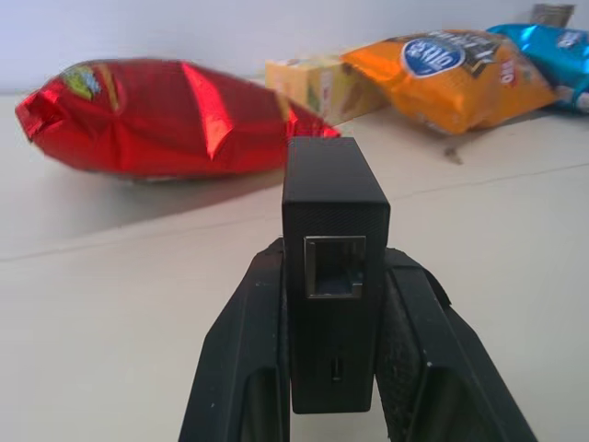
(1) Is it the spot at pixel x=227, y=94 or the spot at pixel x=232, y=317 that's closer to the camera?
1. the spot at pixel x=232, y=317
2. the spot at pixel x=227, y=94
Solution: 1
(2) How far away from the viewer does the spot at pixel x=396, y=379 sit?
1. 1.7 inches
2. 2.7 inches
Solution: 2
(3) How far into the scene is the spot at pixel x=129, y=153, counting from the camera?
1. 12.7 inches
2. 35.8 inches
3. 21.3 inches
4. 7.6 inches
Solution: 4
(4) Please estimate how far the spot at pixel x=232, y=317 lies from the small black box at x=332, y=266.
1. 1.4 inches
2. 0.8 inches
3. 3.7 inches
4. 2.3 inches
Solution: 2
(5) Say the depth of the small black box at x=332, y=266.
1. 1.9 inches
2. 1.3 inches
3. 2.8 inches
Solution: 3
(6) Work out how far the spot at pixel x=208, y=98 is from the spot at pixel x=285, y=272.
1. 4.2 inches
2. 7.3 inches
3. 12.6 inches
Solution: 2
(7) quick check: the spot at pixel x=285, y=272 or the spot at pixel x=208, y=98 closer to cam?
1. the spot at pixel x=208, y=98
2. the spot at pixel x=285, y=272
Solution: 2
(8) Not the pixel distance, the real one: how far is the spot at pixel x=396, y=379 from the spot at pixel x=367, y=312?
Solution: 0.5 inches
